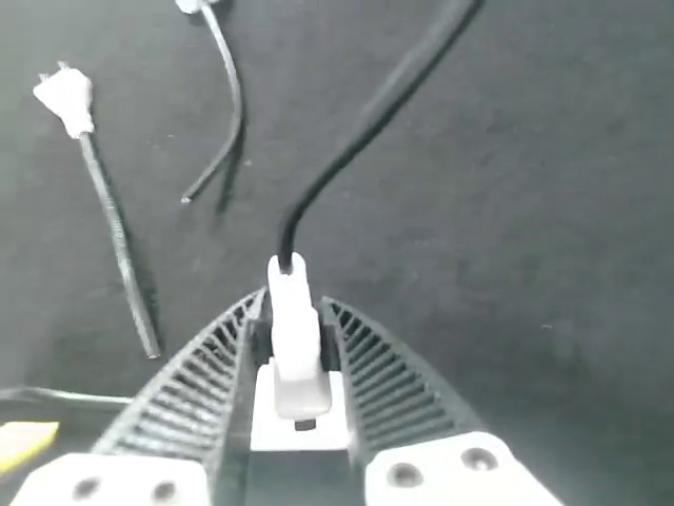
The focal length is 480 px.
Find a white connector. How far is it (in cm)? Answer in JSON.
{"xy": [64, 92], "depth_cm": 24.7}
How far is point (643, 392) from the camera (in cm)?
13.7
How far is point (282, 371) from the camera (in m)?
0.119
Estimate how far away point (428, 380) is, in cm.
9.5
